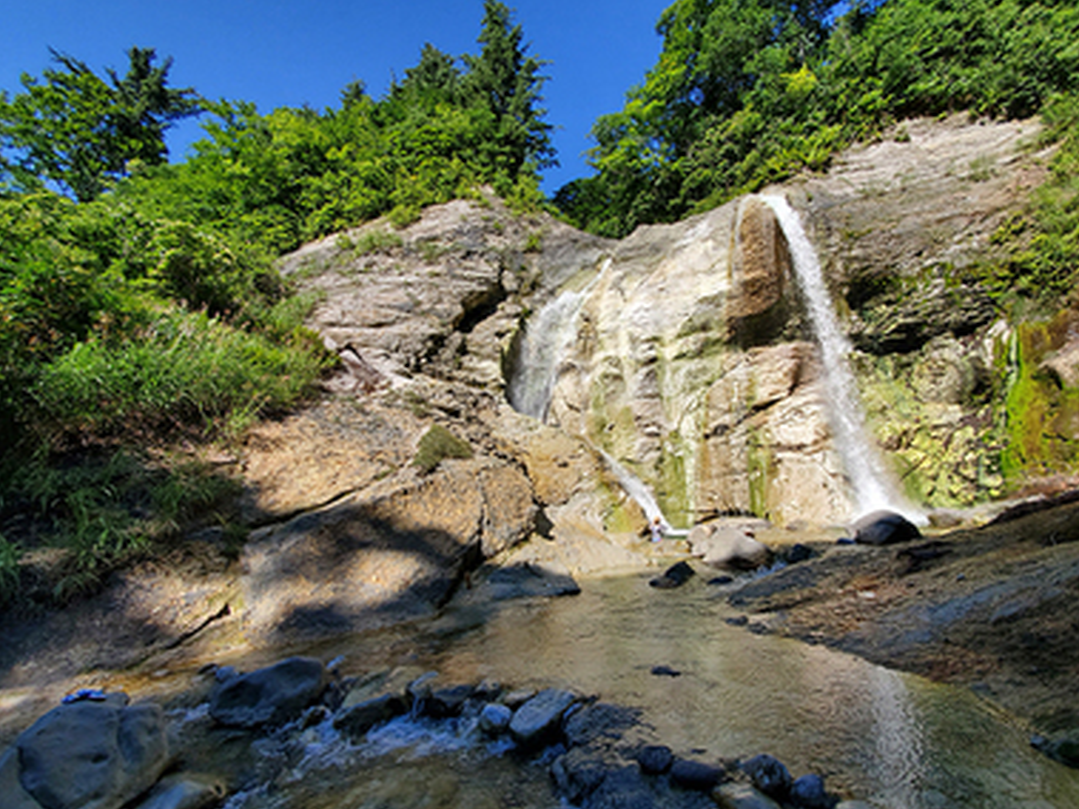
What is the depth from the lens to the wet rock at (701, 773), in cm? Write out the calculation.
Opposite edges: (669, 769), (725, 777)
Real span across the line of sight ≈ 23.7 cm
Span in pixels = √((725 − 669)² + (777 − 769)²) = 57 px
Focal length ≈ 470 px
Depth = focal length × real span / span in pixels = 470 × 23.7 / 57 = 195.4 cm
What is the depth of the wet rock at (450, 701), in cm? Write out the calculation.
Opposite edges: (421, 702), (473, 696)
Real span across the line of sight ≈ 32.7 cm
Span in pixels = √((473 − 421)² + (702 − 696)²) = 52 px
Depth = focal length × real span / span in pixels = 470 × 32.7 / 52 = 295.6 cm
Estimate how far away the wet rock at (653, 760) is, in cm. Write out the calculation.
Opposite edges: (636, 759), (675, 759)
Real span across the line of sight ≈ 17.5 cm
Span in pixels = 675 − 636 = 39 px
Depth = focal length × real span / span in pixels = 470 × 17.5 / 39 = 210.9 cm
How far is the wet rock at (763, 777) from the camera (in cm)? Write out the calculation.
Opposite edges: (743, 761), (788, 795)
Real span across the line of sight ≈ 22.6 cm
Span in pixels = √((788 − 743)² + (795 − 761)²) = 56 px
Depth = focal length × real span / span in pixels = 470 × 22.6 / 56 = 189.7 cm
